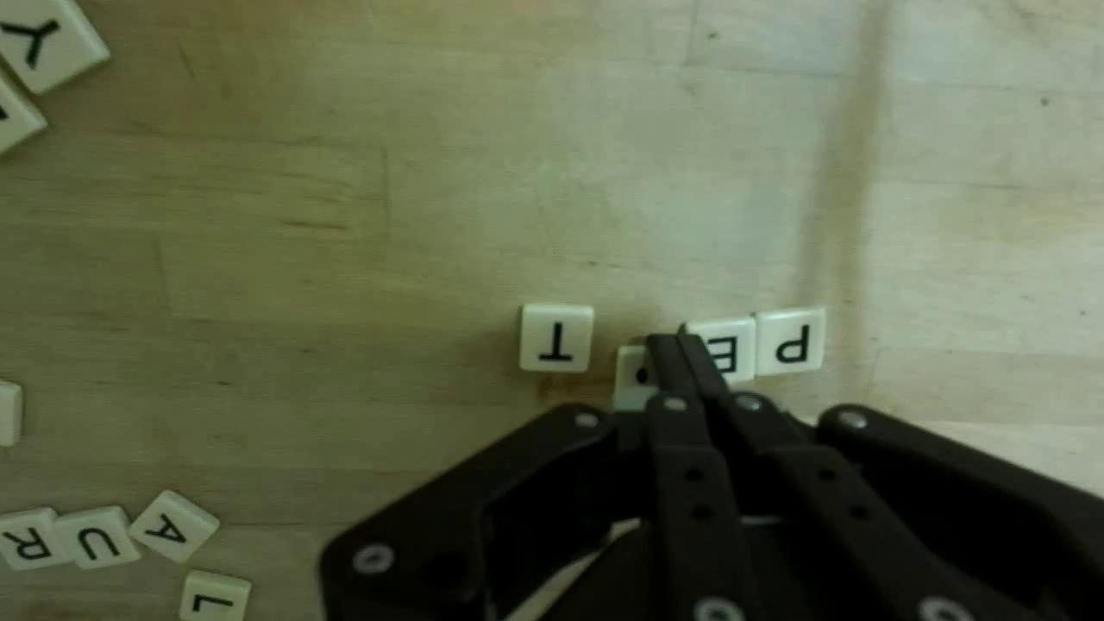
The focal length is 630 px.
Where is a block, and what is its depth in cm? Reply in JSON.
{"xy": [175, 526], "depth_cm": 18.6}
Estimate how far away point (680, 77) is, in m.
0.147
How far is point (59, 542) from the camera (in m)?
0.186
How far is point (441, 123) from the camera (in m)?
0.148
